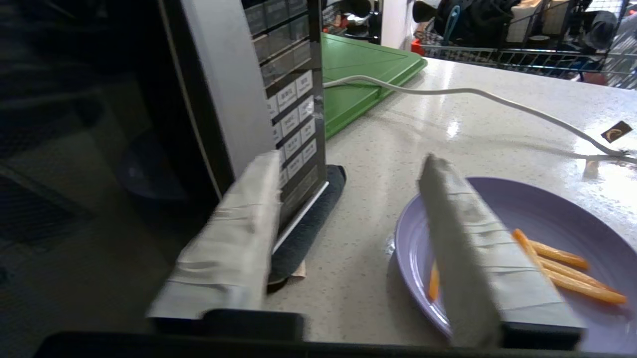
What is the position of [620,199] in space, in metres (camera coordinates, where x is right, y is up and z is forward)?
(0.323, -0.021, 0.342)

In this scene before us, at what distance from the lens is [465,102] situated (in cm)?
50.5

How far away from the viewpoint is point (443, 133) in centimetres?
44.6

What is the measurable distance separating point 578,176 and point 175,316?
0.450 m

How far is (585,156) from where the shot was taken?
397 mm

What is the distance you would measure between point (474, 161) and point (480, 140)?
0.046m

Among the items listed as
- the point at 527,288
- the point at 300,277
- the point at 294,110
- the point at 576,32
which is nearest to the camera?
the point at 527,288

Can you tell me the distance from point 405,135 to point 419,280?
0.760 ft

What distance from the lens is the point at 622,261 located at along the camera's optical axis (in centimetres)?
27.1

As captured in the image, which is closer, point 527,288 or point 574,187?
point 527,288

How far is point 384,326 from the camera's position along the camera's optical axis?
259 millimetres

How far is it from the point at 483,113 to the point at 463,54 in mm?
693

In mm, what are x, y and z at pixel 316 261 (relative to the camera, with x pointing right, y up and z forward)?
(-4, -78, 308)

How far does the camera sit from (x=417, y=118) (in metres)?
0.478

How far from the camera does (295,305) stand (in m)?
0.275

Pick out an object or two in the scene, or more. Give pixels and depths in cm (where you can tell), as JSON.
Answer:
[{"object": "white cable", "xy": [473, 91]}, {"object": "lilac plate", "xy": [522, 209], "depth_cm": 32.7}, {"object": "green board", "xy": [368, 70]}]

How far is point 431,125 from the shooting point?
1.517 ft

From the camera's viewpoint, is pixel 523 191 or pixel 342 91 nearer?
pixel 523 191
